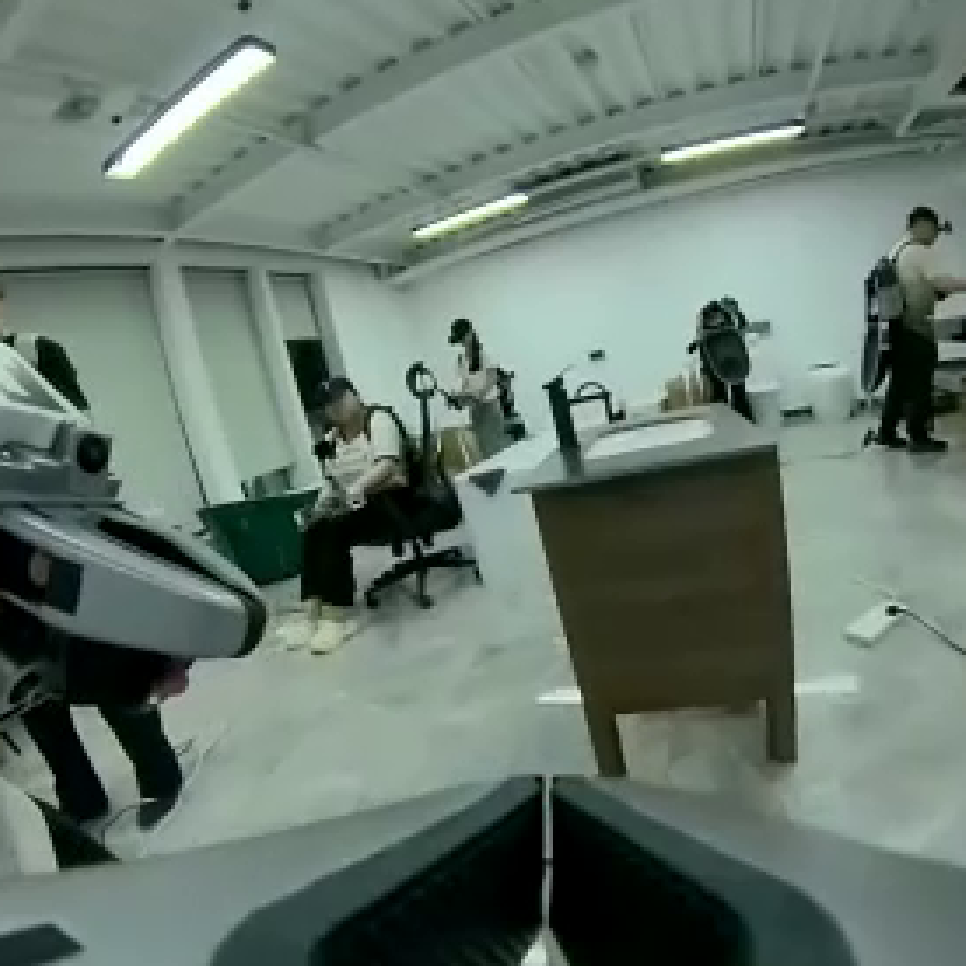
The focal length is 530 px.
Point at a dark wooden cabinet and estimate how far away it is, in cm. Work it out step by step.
Position in the image: (670, 596)
Edges: (557, 608), (790, 582)
Span in the image = sqrt((790 - 557)^2 + (608 - 582)^2) = 234 px
True span: about 45.7 cm
Distance from the camera = focal length * true span / span in the image = 530 * 45.7 / 234 = 103.5 cm
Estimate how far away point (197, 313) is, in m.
3.570
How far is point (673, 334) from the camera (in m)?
4.790
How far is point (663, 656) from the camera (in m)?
1.053
